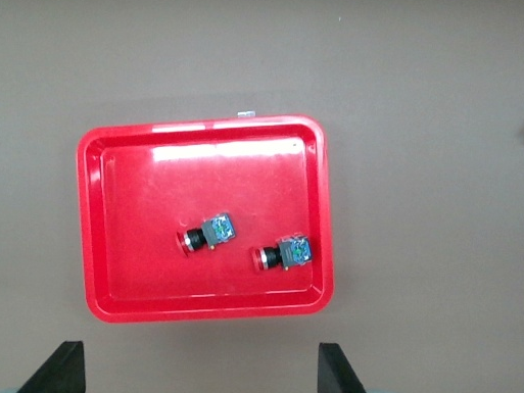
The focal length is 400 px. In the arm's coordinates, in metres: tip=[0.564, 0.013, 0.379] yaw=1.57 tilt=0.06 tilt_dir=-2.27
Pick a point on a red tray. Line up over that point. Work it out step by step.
Red tray: pixel (205, 306)
Spot straight below the gripper: (233, 235)
Gap right in the image: about -0.041 m
Gap up in the image: about -0.098 m
Image right, in the arm's axes = (cos(yaw), sin(yaw)) = (cos(1.57), sin(1.57)) = (0.001, 1.000)
Image up, in the arm's axes = (-sin(yaw), cos(yaw)) = (-1.000, 0.001)
Move = gap right * image right + gap up * image up = -0.041 * (0.001, 1.000) + (-0.098) * (-1.000, 0.001) = (0.098, -0.041) m
Target = tip + move = (0.564, 0.013) + (0.098, -0.041) = (0.662, -0.028) m
Length of the move = sqrt(0.098^2 + (-0.041)^2) = 0.106 m
Lined up before moving (within 0.02 m)? 0.106 >= 0.02, so no
